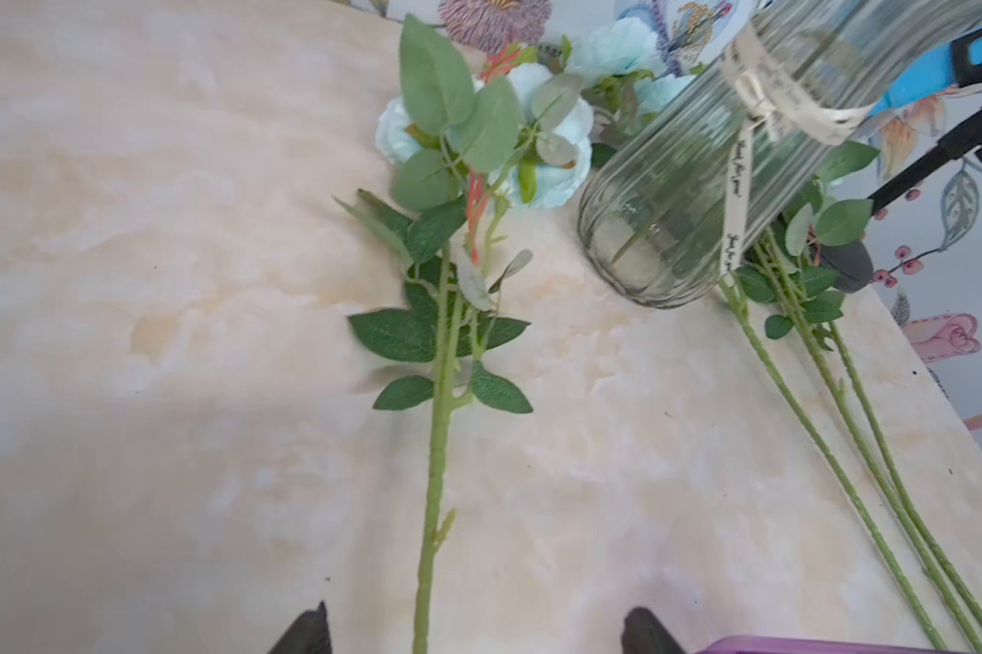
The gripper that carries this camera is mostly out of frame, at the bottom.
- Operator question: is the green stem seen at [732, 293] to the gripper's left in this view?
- Nope.
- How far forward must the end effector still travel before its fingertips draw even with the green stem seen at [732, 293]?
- Approximately 28.0 centimetres.
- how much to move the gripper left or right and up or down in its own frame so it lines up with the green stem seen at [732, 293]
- Right by 18.3 centimetres, down by 3.9 centimetres.
